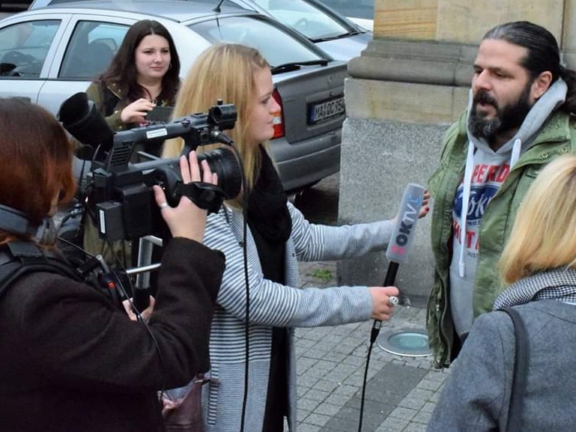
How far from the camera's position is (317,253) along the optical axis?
3.43 m

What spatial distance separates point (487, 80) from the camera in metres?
3.32

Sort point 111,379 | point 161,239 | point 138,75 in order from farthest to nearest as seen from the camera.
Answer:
point 138,75 > point 161,239 > point 111,379

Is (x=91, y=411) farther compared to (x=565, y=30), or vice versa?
(x=565, y=30)

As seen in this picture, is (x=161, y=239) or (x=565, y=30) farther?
(x=565, y=30)

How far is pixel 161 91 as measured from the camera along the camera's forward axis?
5125 mm

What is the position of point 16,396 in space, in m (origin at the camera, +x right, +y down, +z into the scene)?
(-0.55, 0.37, 2.06)

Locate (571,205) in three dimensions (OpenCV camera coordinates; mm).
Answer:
(598, -22, 2118)

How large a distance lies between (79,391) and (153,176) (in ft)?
1.78

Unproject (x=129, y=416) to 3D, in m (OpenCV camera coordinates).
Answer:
(-0.35, 0.44, 2.22)

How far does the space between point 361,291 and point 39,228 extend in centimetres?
120

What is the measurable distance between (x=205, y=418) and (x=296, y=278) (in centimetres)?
53

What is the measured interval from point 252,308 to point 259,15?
5.44 m

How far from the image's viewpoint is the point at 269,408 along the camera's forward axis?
10.6 feet

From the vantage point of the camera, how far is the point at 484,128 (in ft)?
10.8

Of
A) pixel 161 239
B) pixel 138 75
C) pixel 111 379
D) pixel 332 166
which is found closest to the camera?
pixel 111 379

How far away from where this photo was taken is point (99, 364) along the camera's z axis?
207 centimetres

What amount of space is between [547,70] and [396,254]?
0.80 metres

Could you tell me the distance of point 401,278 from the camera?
19.2 feet

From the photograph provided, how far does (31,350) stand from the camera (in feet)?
6.59

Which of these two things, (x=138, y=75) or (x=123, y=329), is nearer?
(x=123, y=329)

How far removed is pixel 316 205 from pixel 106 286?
6.02m

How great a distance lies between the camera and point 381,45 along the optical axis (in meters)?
5.69
